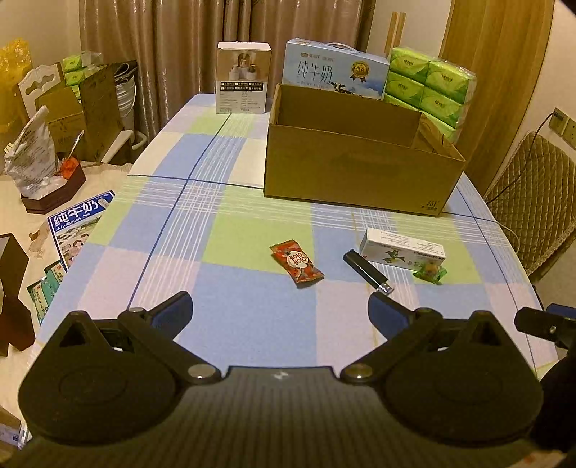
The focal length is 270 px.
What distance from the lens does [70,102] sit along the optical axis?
0.74 meters

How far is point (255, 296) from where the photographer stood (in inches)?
12.08

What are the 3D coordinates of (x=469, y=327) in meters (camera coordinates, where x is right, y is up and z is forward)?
(0.064, -0.033, 0.070)

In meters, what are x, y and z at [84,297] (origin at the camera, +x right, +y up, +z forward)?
(-0.246, -0.085, 0.264)

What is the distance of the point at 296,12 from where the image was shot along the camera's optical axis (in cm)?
109.4

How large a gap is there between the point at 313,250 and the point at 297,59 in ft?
1.70

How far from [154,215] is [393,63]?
76.7cm

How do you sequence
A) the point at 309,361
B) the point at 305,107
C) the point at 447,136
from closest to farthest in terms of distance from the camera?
the point at 309,361 → the point at 305,107 → the point at 447,136

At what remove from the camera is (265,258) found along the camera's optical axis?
0.35 m

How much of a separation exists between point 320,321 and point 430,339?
0.741 feet

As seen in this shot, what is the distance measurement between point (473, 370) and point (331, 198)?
39.7 cm

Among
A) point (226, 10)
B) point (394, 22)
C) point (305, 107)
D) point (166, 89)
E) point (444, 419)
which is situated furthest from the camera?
point (166, 89)

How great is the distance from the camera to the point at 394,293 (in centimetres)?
32.6

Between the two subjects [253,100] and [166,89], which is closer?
[253,100]

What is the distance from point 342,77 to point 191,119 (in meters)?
0.40

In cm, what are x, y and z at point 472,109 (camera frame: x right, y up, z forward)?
(68.2, 42.6, 70.5)

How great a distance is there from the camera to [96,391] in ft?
0.14

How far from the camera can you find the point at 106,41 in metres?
1.14

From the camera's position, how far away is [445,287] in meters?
0.34

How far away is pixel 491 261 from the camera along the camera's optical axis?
0.38m

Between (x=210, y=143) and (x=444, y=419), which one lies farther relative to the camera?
(x=210, y=143)

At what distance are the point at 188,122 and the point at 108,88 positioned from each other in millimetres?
837

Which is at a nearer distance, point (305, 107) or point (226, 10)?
point (305, 107)
